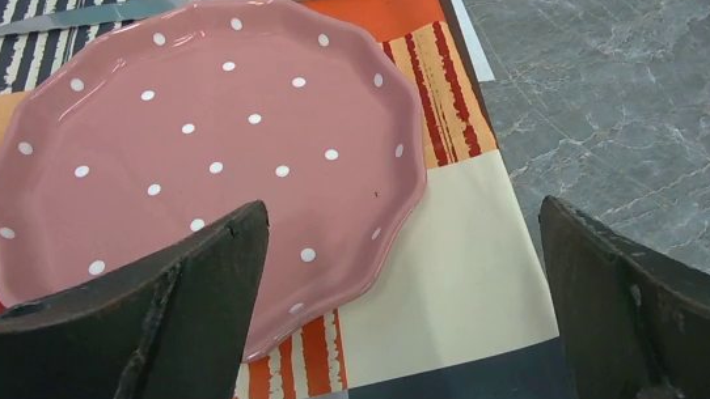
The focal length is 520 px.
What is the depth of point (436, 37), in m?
0.296
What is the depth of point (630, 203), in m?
0.254
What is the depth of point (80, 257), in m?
0.218
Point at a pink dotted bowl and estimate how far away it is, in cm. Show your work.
Position in the image: (199, 110)
Endpoints: (11, 122), (409, 212)
Span in the image = √((409 − 11)² + (212 − 122)²) = 408 px
True span ≈ 19.2 cm
Depth = focal length × true span ÷ span in the image = 520 × 19.2 ÷ 408 = 24.5 cm
